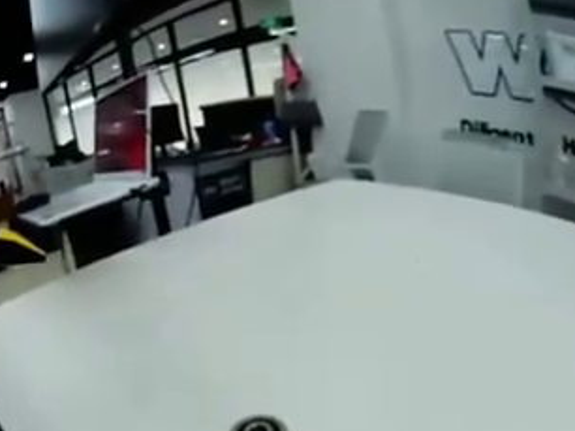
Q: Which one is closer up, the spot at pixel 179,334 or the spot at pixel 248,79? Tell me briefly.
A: The spot at pixel 179,334 is in front.
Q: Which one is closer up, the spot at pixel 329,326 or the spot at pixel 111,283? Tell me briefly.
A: The spot at pixel 329,326 is in front.
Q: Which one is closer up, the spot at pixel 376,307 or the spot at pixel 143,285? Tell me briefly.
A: The spot at pixel 376,307 is in front.
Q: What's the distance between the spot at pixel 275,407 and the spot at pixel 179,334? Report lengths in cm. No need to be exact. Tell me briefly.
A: ~16cm
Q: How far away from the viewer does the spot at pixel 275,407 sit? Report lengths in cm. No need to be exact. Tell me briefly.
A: 29cm or so.
